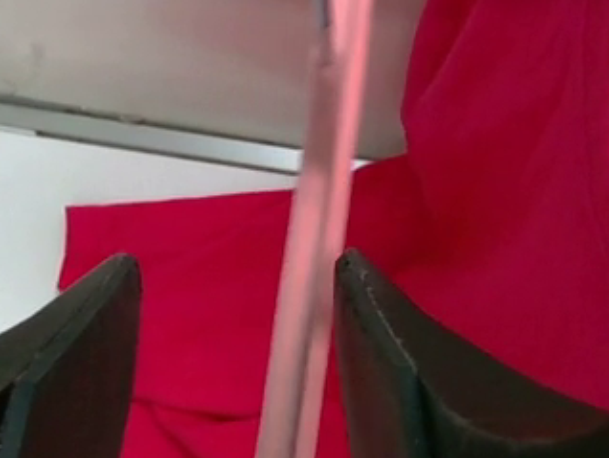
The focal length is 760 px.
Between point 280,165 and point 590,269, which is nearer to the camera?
point 590,269

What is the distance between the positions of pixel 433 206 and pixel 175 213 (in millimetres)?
210

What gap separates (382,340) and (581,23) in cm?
21.7

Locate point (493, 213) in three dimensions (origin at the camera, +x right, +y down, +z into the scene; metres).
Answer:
(0.093, -0.008, 0.381)

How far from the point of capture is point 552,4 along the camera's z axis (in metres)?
0.302

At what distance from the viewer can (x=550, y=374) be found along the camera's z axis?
1.012 feet

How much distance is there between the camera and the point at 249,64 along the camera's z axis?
1.855ft

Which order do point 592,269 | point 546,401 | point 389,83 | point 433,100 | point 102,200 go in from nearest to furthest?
point 546,401 → point 592,269 → point 433,100 → point 389,83 → point 102,200

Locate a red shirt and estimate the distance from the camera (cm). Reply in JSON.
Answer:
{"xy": [508, 219], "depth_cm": 35.9}

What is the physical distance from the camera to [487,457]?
0.050 m

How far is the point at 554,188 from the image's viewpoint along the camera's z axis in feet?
1.000

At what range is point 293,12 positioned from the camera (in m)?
0.505

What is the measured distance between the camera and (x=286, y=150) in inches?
25.04

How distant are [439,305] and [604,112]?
0.782ft

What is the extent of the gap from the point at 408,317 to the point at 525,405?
3.2cm

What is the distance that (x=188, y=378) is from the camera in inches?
20.19

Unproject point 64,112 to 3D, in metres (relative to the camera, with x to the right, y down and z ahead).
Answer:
(-0.211, -0.103, 0.648)

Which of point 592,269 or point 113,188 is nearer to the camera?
point 592,269
